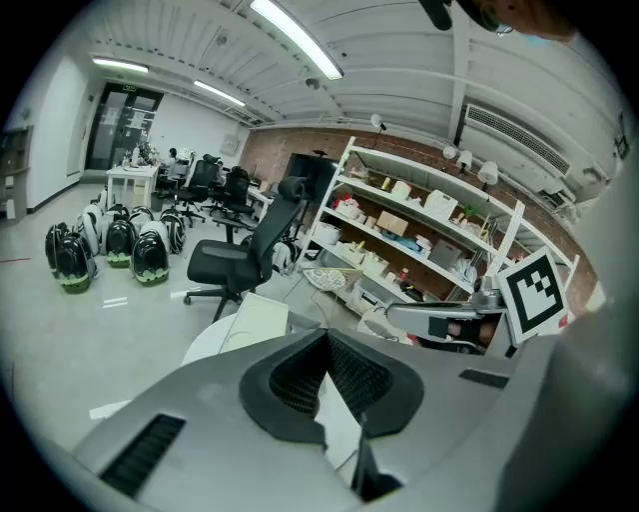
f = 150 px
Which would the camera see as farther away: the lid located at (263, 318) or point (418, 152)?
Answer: Point (418, 152).
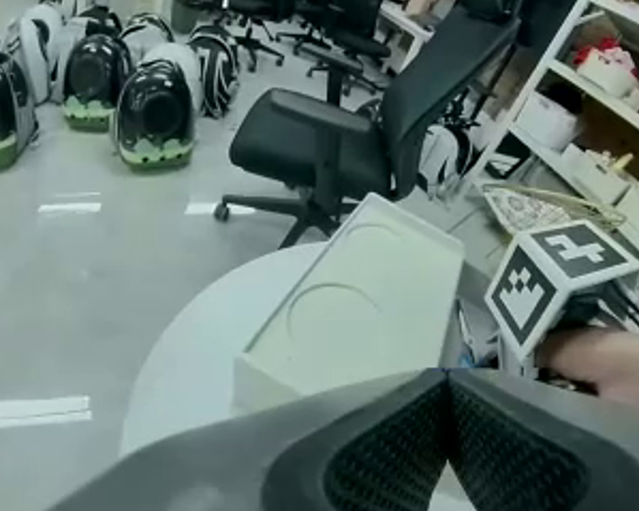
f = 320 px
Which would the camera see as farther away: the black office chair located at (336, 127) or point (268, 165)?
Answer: Point (268, 165).
